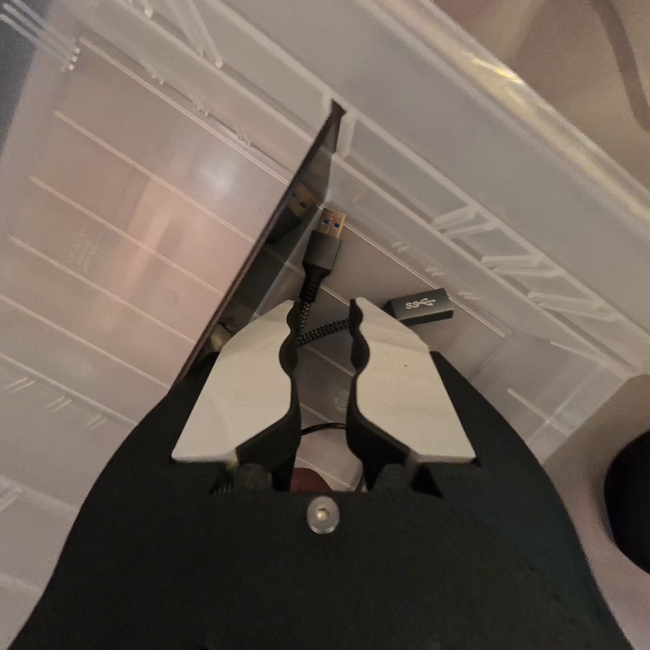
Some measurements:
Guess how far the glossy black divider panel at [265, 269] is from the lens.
14.6 centimeters
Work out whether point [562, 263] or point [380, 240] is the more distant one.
point [380, 240]
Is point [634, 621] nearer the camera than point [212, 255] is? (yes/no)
no
